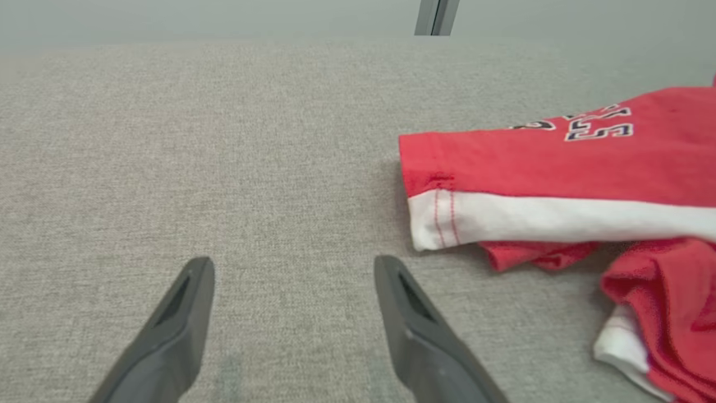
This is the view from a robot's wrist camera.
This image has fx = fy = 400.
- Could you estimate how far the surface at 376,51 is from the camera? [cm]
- That's 33.4 cm.
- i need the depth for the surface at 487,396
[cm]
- Looks like 6.6 cm.
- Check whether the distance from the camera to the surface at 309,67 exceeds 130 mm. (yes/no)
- Yes
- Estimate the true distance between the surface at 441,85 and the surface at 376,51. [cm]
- Roughly 7.7 cm in a straight line.
